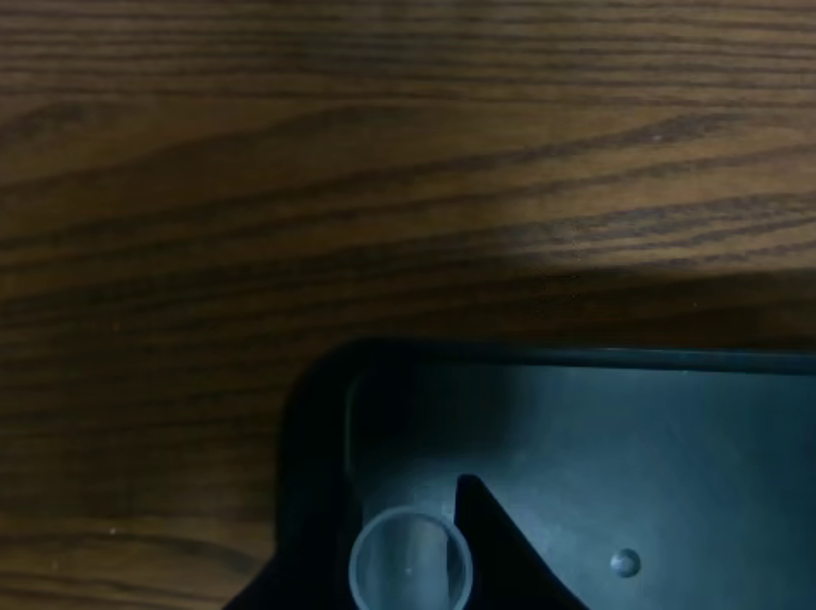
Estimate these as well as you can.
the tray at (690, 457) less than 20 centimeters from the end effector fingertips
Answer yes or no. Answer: yes
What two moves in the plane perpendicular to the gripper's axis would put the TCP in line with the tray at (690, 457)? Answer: right by 8.2 centimeters and down by 3.8 centimeters
